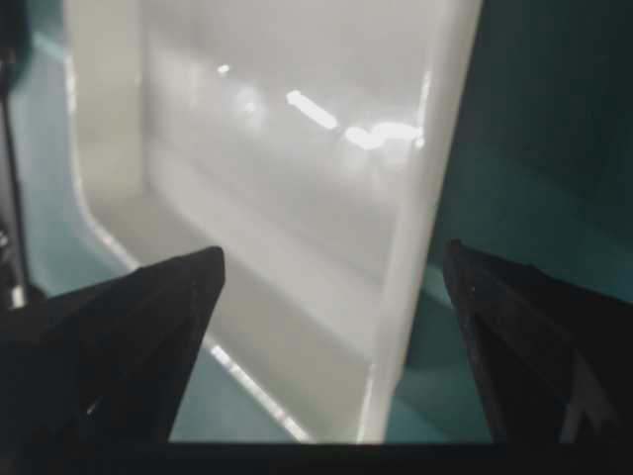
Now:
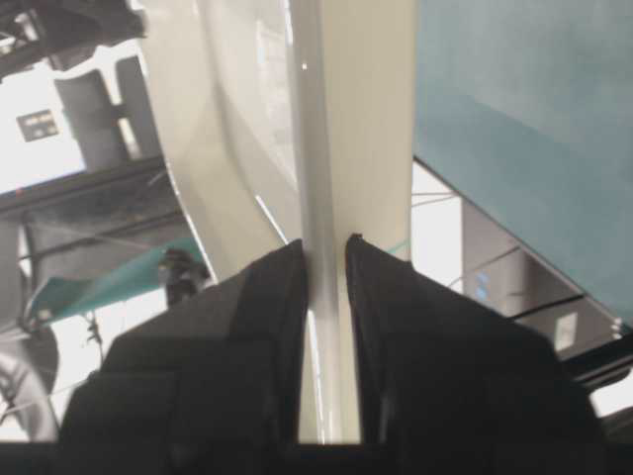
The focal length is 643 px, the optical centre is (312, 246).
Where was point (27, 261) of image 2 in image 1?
out of view
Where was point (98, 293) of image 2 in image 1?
out of view
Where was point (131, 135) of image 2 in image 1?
out of view
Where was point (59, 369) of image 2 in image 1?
out of view
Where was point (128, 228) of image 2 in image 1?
out of view
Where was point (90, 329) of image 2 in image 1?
out of view
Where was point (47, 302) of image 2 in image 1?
out of view
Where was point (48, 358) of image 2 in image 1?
out of view
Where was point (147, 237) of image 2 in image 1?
out of view
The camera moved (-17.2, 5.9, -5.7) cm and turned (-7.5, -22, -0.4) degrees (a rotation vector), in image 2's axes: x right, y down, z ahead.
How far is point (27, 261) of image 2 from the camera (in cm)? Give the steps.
Same point in image 1: out of view, so can't triangulate
Estimated depth ≈ 300.8 cm
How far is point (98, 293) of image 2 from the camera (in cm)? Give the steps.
Same point in image 1: out of view, so can't triangulate
Estimated depth ≈ 302.4 cm
